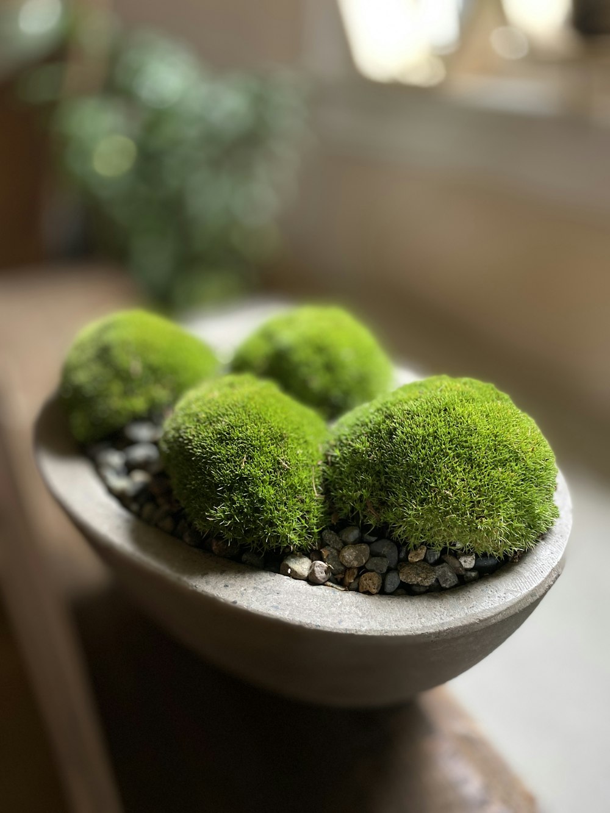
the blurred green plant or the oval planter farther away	the blurred green plant
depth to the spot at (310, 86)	1.4 m
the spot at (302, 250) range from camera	1.6 m
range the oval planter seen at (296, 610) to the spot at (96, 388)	0.2 m
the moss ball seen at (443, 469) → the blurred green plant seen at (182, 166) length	0.9 m
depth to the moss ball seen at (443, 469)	0.4 m
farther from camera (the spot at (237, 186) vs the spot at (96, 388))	the spot at (237, 186)
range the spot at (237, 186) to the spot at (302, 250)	0.3 m
